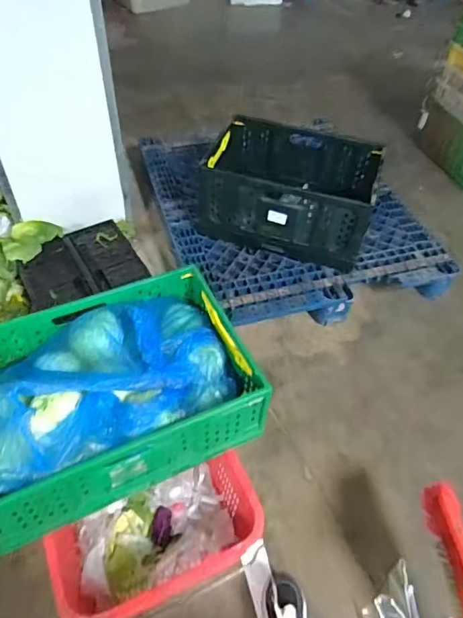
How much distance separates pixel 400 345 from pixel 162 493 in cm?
99.5

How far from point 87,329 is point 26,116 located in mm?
868

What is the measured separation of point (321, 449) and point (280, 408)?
211 mm

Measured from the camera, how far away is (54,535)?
95.4 centimetres

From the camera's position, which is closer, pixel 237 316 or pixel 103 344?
pixel 103 344

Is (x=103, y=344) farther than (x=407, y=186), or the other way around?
(x=407, y=186)

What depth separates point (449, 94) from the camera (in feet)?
7.208

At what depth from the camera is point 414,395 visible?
1.540 meters

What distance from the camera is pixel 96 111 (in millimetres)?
1575

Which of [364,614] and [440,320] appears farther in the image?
[440,320]

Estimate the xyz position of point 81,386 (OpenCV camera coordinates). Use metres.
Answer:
(-0.276, 0.143, 0.866)

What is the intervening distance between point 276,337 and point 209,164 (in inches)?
25.47

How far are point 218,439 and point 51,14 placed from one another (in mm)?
1273

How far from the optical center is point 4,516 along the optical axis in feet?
2.692

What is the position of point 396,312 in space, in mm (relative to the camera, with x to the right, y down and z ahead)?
(610, 14, 1740)

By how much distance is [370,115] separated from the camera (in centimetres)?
241.8

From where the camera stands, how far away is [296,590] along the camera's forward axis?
1037 mm

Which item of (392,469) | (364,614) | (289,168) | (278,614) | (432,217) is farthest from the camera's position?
(432,217)

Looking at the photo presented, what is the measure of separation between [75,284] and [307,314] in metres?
0.827

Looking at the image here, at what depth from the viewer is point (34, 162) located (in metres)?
1.586

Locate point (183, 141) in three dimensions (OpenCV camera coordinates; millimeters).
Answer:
(-223, -777, 2181)

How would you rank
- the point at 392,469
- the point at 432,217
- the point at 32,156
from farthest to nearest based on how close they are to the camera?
1. the point at 432,217
2. the point at 32,156
3. the point at 392,469

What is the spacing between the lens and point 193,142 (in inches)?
85.57
